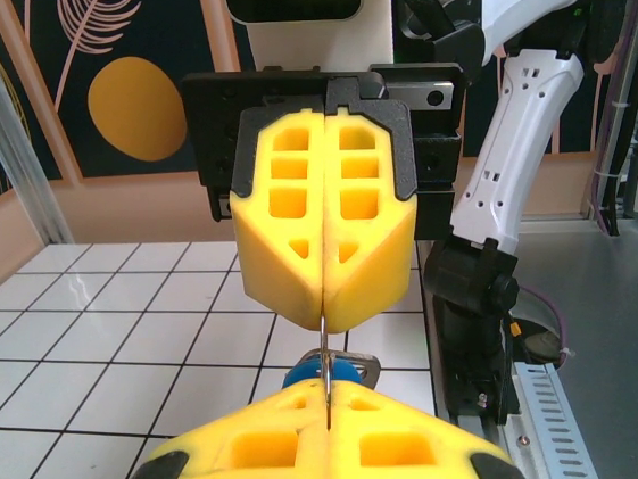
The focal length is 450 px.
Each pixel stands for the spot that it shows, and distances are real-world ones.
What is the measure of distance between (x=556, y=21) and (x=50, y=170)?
863 millimetres

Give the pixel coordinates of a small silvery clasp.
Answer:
[354,363]

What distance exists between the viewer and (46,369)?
22.52 inches

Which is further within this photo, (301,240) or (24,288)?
(24,288)

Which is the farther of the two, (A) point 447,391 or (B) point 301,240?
(A) point 447,391

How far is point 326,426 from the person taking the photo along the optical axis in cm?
7.2

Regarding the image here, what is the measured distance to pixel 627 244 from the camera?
68.0 centimetres

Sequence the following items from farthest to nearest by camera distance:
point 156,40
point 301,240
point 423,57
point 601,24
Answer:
1. point 156,40
2. point 601,24
3. point 423,57
4. point 301,240

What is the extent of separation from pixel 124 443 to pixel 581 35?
1.945ft

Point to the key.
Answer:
[297, 373]

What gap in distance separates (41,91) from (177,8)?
0.301m

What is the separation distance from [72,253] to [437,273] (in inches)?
27.07

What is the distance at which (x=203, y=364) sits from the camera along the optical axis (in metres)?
0.552

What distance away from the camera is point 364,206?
0.404 ft

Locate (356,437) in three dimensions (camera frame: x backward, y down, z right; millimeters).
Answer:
(-69, 31, 6)

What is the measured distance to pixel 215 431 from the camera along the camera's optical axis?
0.070 meters

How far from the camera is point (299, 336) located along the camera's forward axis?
57.9 cm

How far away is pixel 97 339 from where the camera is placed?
0.612 metres

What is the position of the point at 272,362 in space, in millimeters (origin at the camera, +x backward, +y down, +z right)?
(-545, 149, -57)
